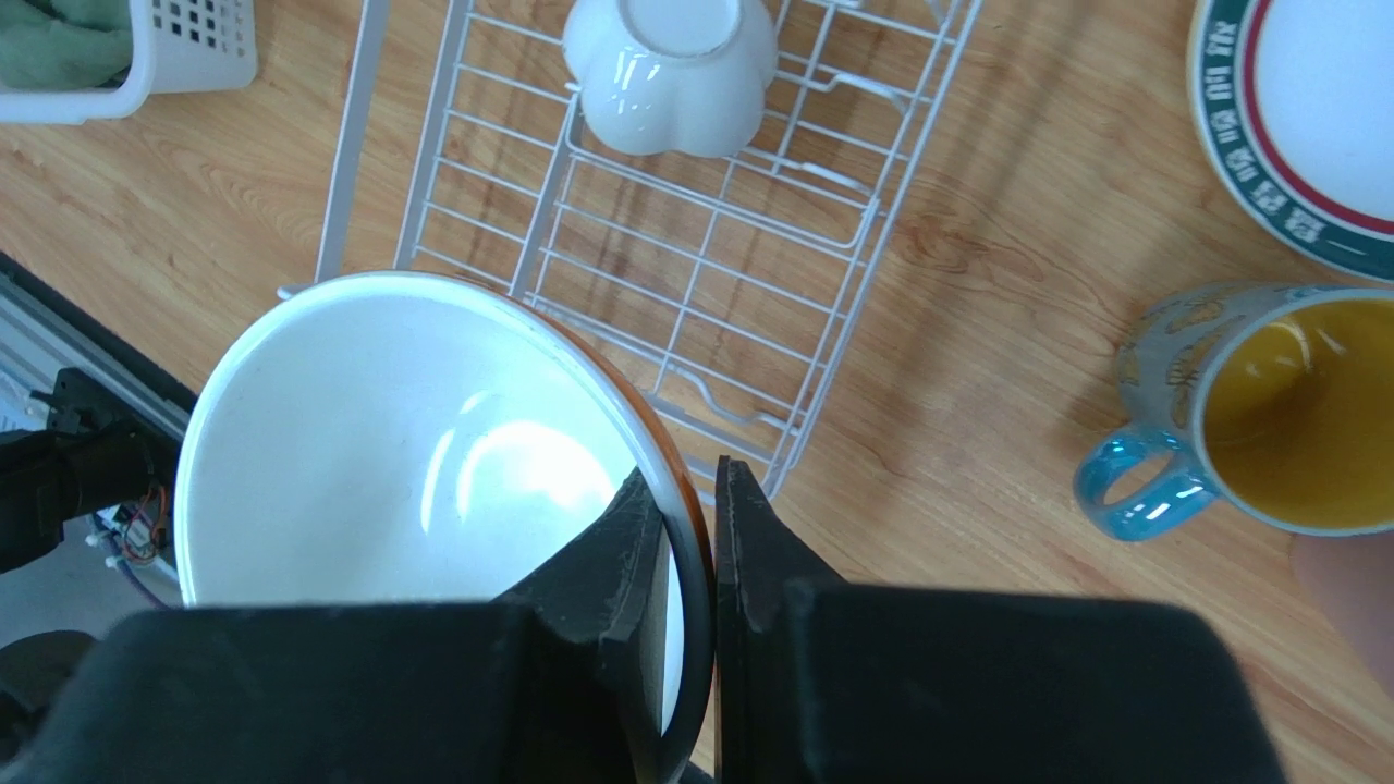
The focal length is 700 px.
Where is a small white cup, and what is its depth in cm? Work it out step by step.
Pixel: (670, 61)
Opposite edges: (575, 78), (772, 78)
Size in pixels = 772 - 575 = 197 px
Actual size: about 8.6 cm
Depth = focal length * actual size / size in pixels = 700 * 8.6 / 197 = 30.6 cm
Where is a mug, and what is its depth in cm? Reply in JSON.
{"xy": [1256, 360], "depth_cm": 33.0}
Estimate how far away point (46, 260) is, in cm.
58.8
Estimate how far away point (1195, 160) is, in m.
0.329
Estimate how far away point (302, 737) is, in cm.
3.0
